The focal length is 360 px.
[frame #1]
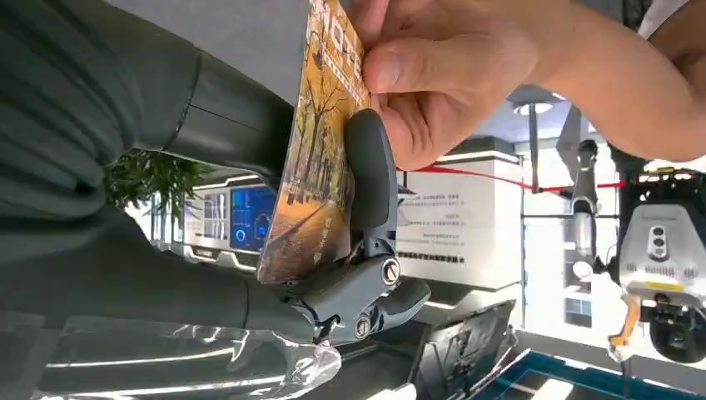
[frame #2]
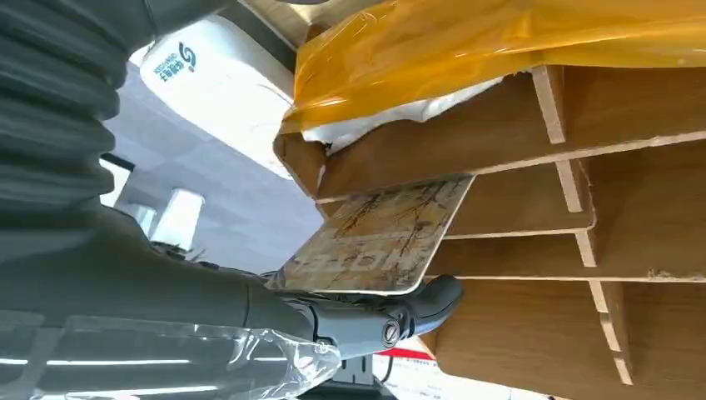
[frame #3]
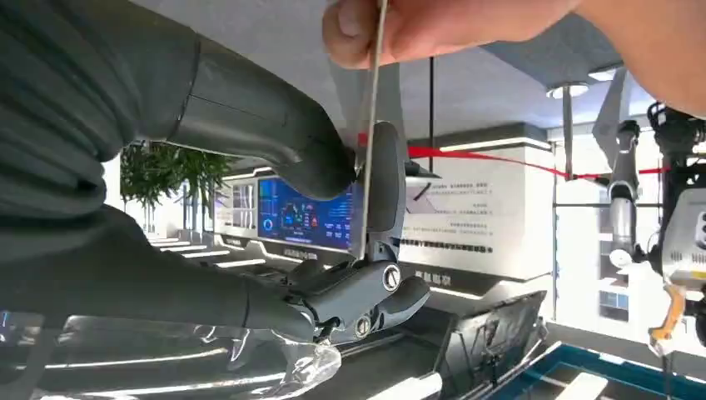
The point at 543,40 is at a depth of 2.5 m.
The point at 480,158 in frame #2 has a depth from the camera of 0.1 m.
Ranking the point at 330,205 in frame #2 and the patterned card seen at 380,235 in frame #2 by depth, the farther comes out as the point at 330,205 in frame #2.
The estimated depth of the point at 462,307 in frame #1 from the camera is 5.5 m.
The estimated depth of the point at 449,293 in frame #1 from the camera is 5.6 m.
